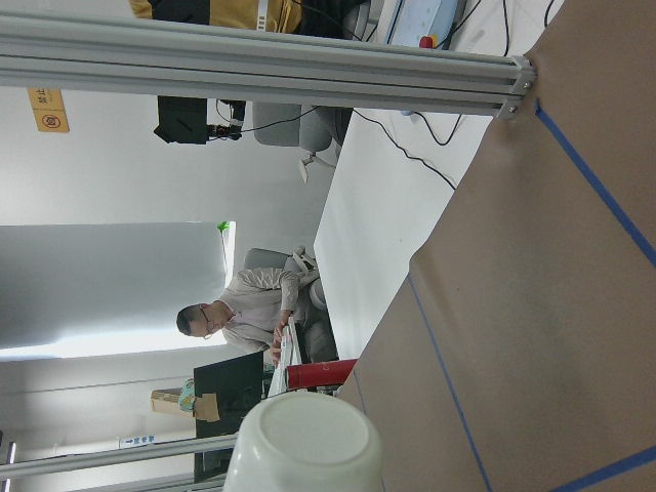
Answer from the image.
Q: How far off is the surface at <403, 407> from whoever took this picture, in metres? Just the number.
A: 0.904
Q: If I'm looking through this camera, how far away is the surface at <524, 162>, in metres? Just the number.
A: 0.561
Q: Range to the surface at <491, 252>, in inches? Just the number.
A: 24.7
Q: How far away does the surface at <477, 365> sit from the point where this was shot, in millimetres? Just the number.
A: 667
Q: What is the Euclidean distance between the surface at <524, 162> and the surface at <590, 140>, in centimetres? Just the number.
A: 9.7
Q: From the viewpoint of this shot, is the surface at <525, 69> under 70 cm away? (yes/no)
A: Yes.
